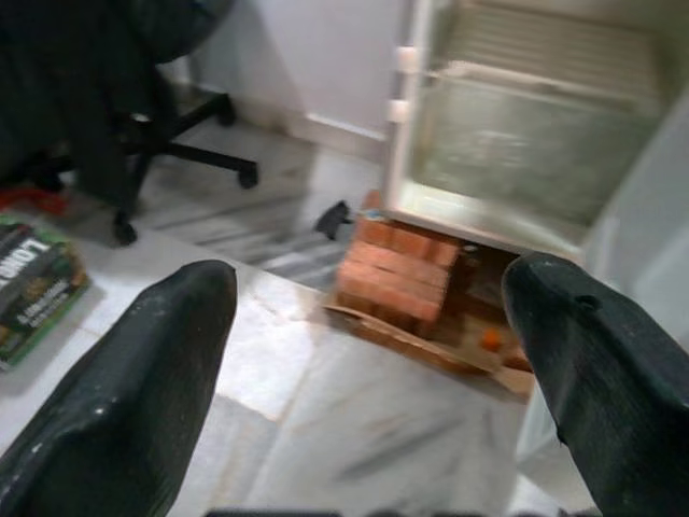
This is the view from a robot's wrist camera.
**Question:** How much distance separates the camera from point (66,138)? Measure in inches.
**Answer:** 33.3 in

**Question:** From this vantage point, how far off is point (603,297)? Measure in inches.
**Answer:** 2.9 in

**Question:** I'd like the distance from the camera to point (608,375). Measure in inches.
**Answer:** 2.6 in

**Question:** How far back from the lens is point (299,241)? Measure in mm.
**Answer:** 1083 mm

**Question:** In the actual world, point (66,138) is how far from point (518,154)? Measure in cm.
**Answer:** 84.6 cm

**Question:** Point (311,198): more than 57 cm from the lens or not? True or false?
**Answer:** true

